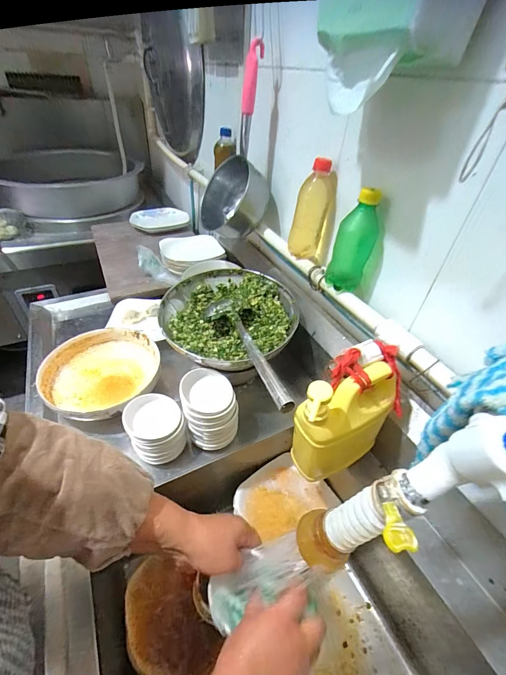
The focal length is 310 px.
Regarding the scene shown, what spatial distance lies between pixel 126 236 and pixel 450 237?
108.2 centimetres

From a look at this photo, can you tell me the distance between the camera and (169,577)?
1.719 feet

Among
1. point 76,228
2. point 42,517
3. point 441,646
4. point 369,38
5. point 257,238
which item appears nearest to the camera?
point 42,517

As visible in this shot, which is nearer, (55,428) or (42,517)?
(42,517)

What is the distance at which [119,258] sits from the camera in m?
1.017

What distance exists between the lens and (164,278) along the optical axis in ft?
3.054

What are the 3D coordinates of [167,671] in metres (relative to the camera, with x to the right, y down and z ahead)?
(-0.122, 0.477, 0.438)

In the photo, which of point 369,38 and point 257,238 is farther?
point 257,238

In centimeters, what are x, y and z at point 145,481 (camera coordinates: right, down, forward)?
(-11.5, 15.3, 32.7)

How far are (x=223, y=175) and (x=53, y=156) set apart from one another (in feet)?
4.599

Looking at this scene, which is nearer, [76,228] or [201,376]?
[201,376]

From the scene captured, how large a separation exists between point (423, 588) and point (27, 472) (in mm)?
552

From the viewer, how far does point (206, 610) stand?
442mm

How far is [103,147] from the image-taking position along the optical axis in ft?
4.993

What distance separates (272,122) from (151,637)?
3.287 feet

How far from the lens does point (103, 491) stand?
0.293m

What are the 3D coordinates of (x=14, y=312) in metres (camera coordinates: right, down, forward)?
(-0.960, -0.099, 1.234)

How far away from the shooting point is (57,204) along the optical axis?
1.232 m

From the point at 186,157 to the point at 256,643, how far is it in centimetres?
143.9

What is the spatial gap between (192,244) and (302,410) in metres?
0.787

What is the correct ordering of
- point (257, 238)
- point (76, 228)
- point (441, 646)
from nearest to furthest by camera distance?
1. point (441, 646)
2. point (257, 238)
3. point (76, 228)

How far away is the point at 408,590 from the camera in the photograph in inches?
19.38

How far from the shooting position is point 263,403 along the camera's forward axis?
0.627 m
